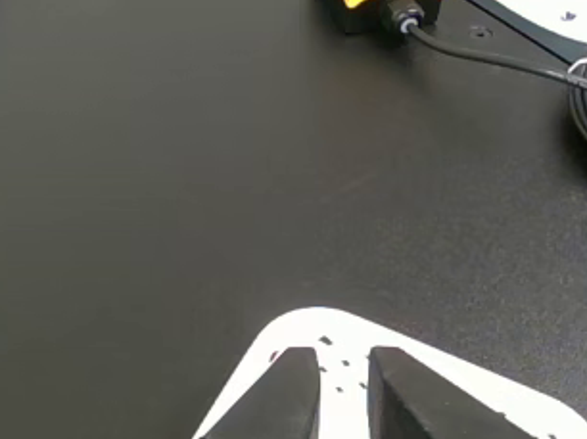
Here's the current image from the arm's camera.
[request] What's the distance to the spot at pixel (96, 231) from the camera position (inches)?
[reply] ~15.3 in
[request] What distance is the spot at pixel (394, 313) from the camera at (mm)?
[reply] ~366 mm
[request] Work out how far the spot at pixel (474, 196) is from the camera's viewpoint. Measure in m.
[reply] ~0.424 m
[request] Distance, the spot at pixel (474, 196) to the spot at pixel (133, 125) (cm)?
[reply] ~20.3 cm
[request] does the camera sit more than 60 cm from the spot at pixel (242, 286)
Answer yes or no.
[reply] no
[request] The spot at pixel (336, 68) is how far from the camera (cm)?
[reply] ~49.7 cm
